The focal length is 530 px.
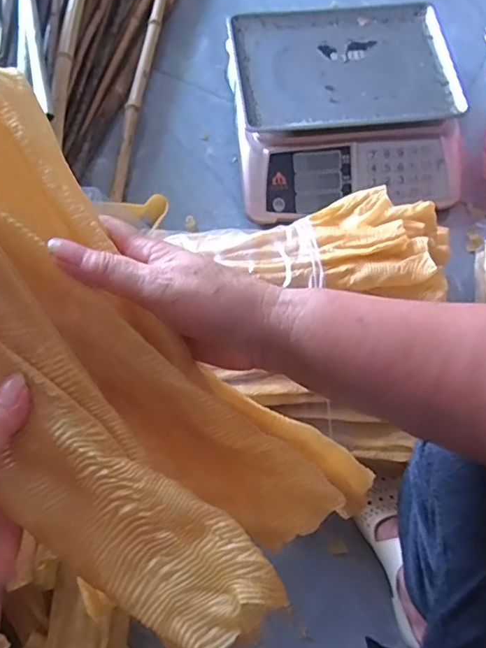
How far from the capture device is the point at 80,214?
301 millimetres

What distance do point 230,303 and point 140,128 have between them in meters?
0.74

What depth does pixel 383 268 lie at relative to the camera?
0.64 meters

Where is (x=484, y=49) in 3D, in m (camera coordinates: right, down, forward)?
(0.439, -0.497, 1.048)

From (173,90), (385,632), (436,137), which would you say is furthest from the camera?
(173,90)

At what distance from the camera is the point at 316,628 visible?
65.4cm

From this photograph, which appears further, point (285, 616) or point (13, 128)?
point (285, 616)

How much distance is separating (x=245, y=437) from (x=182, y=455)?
4.3 cm

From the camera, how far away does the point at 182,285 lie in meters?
0.28

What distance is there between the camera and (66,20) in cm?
87.6

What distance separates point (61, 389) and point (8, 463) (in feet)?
0.17

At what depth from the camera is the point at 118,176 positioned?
2.832 feet

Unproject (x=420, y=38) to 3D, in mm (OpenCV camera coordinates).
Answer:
(282, -453, 912)

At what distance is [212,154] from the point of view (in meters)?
0.92

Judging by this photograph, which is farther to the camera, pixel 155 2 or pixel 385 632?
pixel 155 2

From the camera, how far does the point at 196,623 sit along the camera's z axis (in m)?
0.28

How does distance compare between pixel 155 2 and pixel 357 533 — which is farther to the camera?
pixel 155 2

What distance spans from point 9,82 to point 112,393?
19.2cm

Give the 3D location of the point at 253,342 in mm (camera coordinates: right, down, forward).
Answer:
(6, 11, 298)

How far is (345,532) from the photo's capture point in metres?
0.69

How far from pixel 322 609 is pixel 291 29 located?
0.88 metres

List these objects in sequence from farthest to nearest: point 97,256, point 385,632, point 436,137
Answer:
point 436,137
point 385,632
point 97,256

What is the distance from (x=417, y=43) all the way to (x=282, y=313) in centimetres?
79.9
